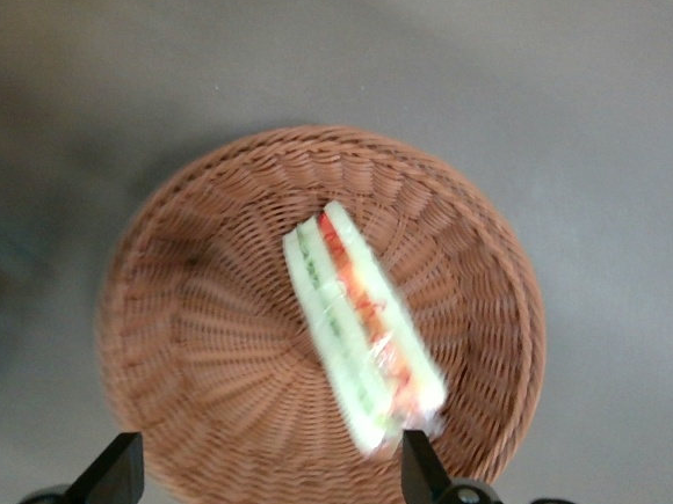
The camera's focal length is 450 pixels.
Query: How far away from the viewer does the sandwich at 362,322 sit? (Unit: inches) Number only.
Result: 10
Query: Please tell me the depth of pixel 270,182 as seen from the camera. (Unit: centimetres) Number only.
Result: 31
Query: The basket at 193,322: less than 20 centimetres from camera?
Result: No
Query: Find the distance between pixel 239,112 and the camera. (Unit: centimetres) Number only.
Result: 32
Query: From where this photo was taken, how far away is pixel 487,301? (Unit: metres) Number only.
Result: 0.30
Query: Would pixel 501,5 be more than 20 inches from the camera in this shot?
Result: No
